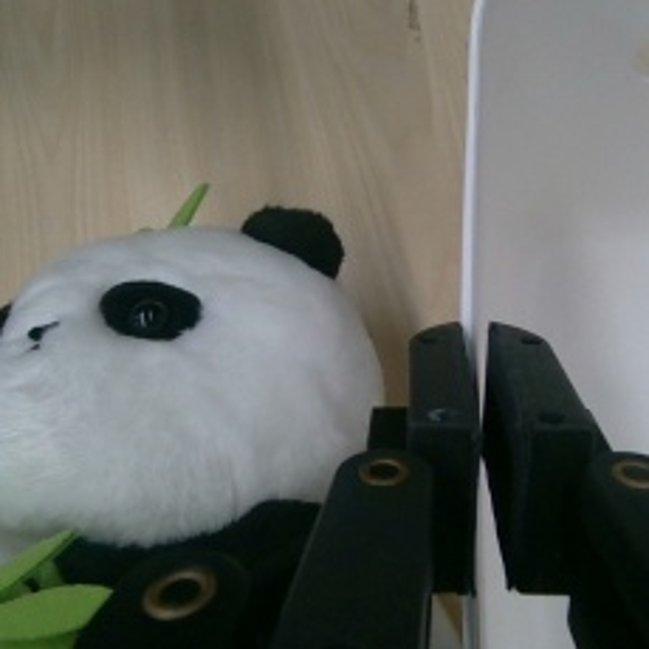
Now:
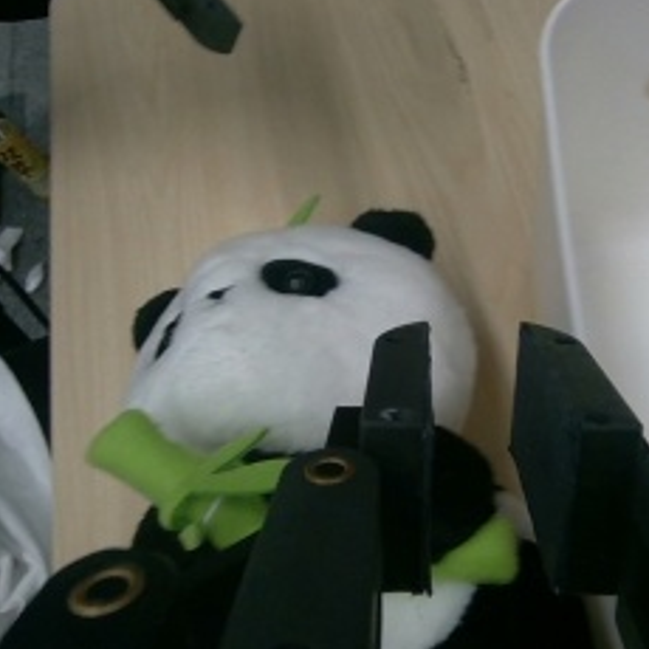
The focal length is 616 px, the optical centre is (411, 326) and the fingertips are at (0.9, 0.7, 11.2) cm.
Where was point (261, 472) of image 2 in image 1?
[48, 605]
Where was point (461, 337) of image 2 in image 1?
[361, 381]
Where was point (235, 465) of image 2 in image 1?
[17, 592]
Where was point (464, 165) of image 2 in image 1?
[406, 133]
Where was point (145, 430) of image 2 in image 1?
out of view
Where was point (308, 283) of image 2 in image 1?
[159, 319]
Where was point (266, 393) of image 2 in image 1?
[80, 479]
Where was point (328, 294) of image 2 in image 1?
[182, 337]
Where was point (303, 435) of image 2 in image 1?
[136, 527]
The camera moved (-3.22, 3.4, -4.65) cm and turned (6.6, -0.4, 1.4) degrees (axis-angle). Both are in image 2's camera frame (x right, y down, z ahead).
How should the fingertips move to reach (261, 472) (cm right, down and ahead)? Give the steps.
In image 1: (48, 605)
Lens distortion: small
With the camera's turn undone = (48, 605) rotated by (-6.6, 0.4, -1.4) degrees = (39, 704)
Shift in y = 704 − 472 = 232 px
Pixels from centre = 704 − 326 = 378 px
Depth = (focal length × move down − pixels from centre × move ahead) ÷ shift = (616 × 3.4 − 378 × (-4.65)) ÷ 232 = (2094.4 − (-1757.7)) ÷ 232 = 3852.1 ÷ 232 = 16.6 cm
Right of the camera = (x − centre x) × depth ÷ focal length = (261 − 411) × 16.6 ÷ 616 = -4.0 cm
Down from the camera = (y − centre y) × depth ÷ focal length = (472 − 326) × 16.6 ÷ 616 = 3.9 cm
Offset = (right, down, depth) − fingertips = (-4.0, 3.9, 16.6) − (0.9, 0.7, 11.2) = (-4.9, 3.2, 5.4) cm
If I closed now, would that point be between the fingertips? no
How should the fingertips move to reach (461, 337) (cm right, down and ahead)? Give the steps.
In image 1: (361, 381)
Lens distortion: small
With the camera's turn undone = (361, 381) rotated by (-6.6, 0.4, -1.4) degrees = (367, 455)
Shift in y = 455 − 337 = 118 px
Pixels from centre = 455 − 326 = 129 px
Depth = (focal length × move down − pixels from centre × move ahead) ÷ shift = (616 × 3.4 − 129 × (-4.65)) ÷ 118 = (2094.4 − (-599.85)) ÷ 118 = 2694.25 ÷ 118 = 22.8 cm
Right of the camera = (x − centre x) × depth ÷ focal length = (461 − 411) × 22.8 ÷ 616 = 1.9 cm
Down from the camera = (y − centre y) × depth ÷ focal length = (337 − 326) × 22.8 ÷ 616 = 0.4 cm
Offset = (right, down, depth) − fingertips = (1.9, 0.4, 22.8) − (0.9, 0.7, 11.2) = (1.0, -0.3, 11.6) cm
If I closed now, would that point be between the fingertips? no
